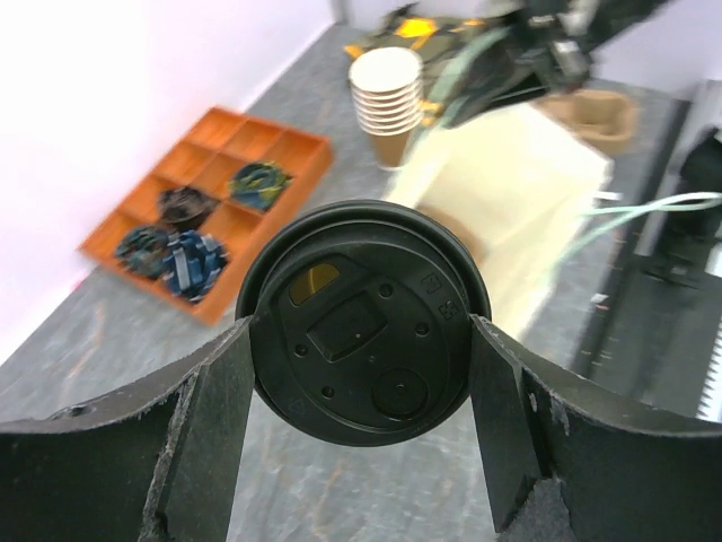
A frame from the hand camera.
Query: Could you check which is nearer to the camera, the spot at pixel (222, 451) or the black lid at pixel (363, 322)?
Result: The spot at pixel (222, 451)
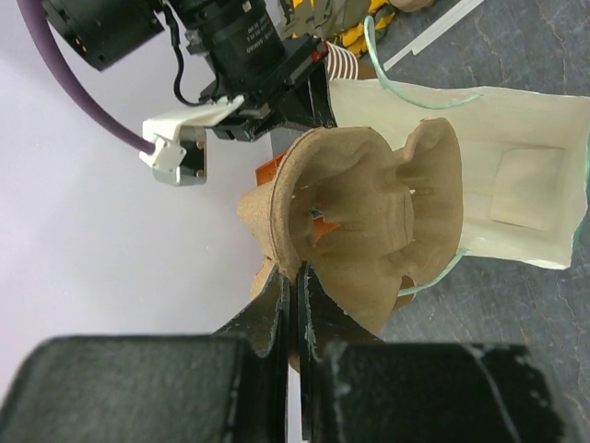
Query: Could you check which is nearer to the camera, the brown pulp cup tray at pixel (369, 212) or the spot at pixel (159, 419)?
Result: The spot at pixel (159, 419)
